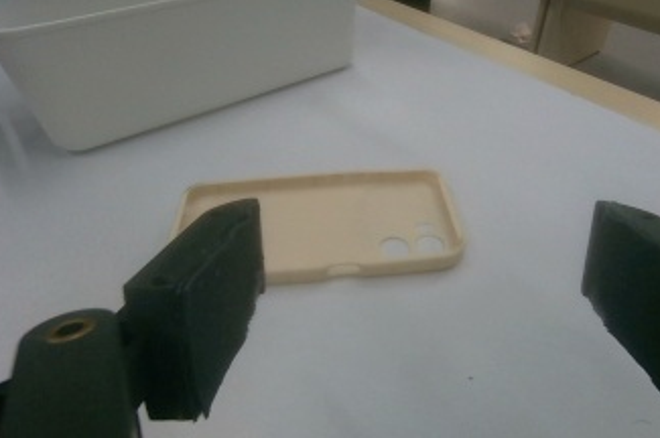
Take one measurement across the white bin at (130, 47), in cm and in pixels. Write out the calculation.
Real size ≈ 25.3 cm
Edge pixels: (9, 73), (352, 24)
Size in pixels = √((352 - 9)² + (73 - 24)²) = 346 px
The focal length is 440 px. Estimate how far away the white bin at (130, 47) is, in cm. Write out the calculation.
Depth = focal length × real size / size in pixels = 440 × 25.3 / 346 = 32.2 cm
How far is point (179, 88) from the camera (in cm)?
33.5
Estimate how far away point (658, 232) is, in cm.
8.0
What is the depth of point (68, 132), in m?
0.306
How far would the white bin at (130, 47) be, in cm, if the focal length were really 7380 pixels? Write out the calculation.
Depth = focal length × real size / size in pixels = 7380 × 25.3 / 346 = 539.6 cm
